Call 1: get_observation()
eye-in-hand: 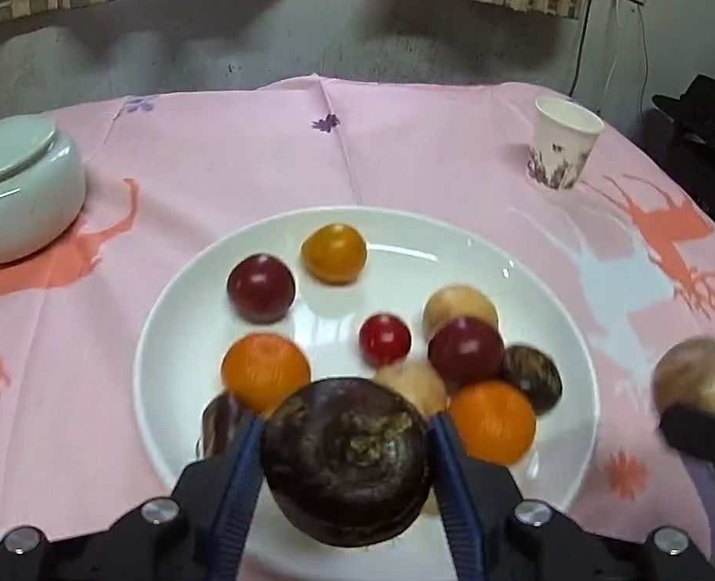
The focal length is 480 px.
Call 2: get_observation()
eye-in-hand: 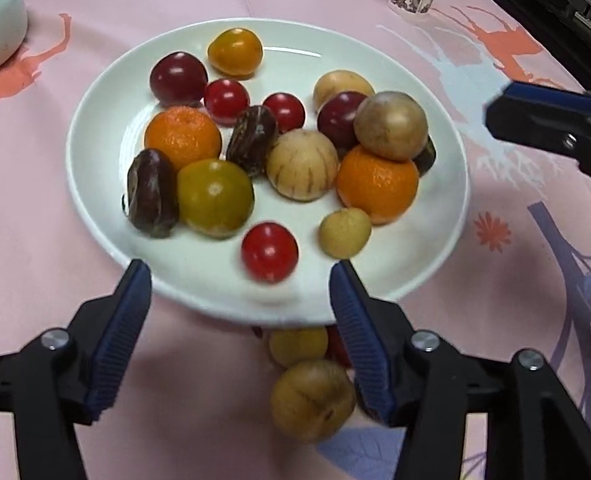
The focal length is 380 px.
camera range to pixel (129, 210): 0.17 m
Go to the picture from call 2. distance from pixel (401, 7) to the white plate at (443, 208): 0.30 m
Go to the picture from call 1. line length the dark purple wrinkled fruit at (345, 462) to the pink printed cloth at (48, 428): 0.21 m
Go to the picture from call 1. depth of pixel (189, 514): 0.08 m
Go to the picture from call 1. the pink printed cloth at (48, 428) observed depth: 0.22 m
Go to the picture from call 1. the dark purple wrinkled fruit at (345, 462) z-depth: 0.10 m
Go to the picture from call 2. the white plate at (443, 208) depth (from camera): 0.22 m
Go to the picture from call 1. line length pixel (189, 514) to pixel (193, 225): 0.30 m
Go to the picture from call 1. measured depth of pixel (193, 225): 0.35 m
